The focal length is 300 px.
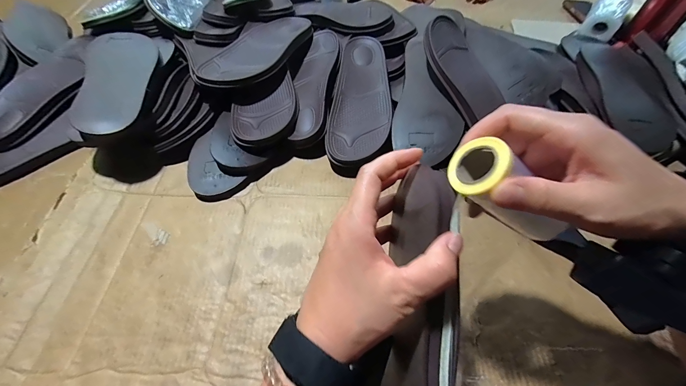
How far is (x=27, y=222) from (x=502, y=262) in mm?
616

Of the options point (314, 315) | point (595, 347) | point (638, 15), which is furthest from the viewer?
point (638, 15)

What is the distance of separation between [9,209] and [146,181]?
0.545ft

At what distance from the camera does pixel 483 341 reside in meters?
0.325

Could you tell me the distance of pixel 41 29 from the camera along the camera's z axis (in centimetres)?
59.6

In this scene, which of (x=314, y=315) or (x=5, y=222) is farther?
(x=5, y=222)

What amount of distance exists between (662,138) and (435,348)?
1.829ft

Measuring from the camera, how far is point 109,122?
401 millimetres

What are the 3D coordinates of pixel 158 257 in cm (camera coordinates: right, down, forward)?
(-23.4, 8.2, 37.6)

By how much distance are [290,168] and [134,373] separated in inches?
11.88

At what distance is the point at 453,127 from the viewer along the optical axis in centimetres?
44.7

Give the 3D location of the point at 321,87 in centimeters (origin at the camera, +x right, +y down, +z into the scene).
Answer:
(-3.7, -17.6, 49.8)

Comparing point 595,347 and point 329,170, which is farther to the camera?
point 329,170

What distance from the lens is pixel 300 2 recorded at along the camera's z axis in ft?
2.414

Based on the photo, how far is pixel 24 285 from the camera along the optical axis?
0.341m

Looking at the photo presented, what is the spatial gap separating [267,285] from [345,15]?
0.603m

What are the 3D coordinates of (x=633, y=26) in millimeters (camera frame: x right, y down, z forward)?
(658, -378, 673)

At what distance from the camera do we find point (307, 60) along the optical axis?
0.559 meters

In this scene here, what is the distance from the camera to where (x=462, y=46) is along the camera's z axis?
50.2cm

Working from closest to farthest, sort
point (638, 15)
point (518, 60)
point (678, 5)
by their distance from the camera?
point (518, 60) < point (678, 5) < point (638, 15)

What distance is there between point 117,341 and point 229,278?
12.7 cm

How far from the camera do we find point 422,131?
44.6cm

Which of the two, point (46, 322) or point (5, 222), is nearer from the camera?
point (46, 322)
